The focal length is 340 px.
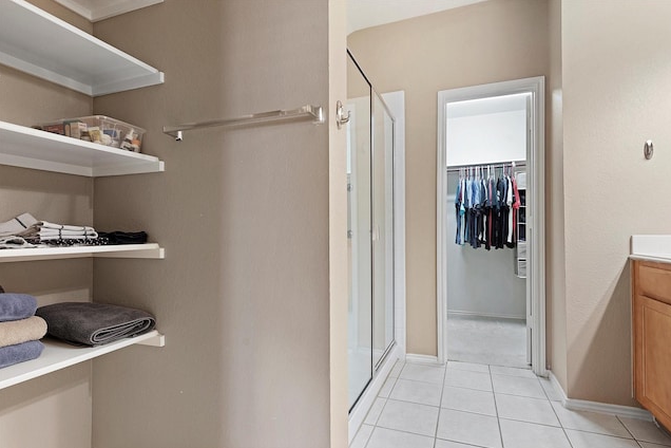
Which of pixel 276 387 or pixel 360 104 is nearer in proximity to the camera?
pixel 276 387

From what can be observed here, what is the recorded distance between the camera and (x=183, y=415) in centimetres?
131

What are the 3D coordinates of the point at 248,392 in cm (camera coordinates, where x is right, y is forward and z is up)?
(-31, 121, -59)

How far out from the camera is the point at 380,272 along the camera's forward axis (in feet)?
8.00

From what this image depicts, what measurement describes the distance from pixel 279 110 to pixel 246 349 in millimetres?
837

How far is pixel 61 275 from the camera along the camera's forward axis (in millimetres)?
1376

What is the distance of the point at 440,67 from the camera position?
263 cm

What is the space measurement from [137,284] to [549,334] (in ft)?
8.22

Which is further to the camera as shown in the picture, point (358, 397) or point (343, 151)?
point (358, 397)

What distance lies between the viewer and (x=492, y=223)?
12.7ft

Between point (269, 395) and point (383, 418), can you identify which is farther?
point (383, 418)

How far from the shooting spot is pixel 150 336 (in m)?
1.31

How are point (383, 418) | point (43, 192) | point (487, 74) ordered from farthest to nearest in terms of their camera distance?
point (487, 74) → point (383, 418) → point (43, 192)

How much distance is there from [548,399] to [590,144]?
151 cm

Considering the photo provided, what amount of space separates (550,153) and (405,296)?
1424 millimetres

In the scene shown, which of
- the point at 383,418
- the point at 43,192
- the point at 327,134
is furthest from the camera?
the point at 383,418

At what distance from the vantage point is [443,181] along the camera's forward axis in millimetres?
2602

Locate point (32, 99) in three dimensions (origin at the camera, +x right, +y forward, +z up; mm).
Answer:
(-1138, 1287, 465)

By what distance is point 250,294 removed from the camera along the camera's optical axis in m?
1.21

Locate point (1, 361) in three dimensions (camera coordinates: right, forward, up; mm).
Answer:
(-888, 911, -366)

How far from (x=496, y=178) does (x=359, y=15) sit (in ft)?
8.08

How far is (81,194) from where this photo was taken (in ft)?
4.77

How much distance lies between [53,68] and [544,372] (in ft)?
10.4
